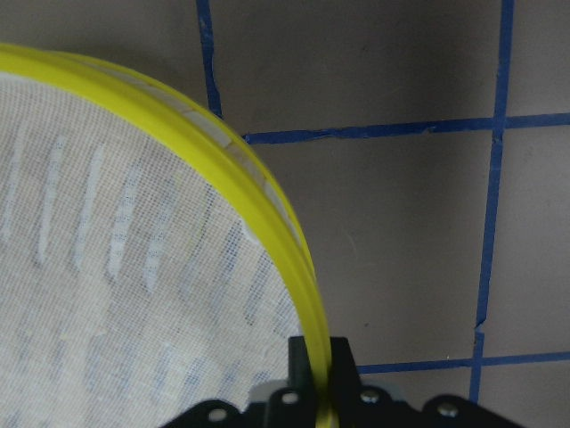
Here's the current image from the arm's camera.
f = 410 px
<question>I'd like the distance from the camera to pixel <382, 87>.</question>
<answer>around 0.338 m</answer>
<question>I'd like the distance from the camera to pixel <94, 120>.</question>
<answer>around 0.136 m</answer>
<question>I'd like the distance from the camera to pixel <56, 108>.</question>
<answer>around 0.135 m</answer>
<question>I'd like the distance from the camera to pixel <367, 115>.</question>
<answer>around 0.345 m</answer>
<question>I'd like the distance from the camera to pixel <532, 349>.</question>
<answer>around 0.413 m</answer>
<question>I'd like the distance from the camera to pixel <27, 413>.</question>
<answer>around 0.175 m</answer>
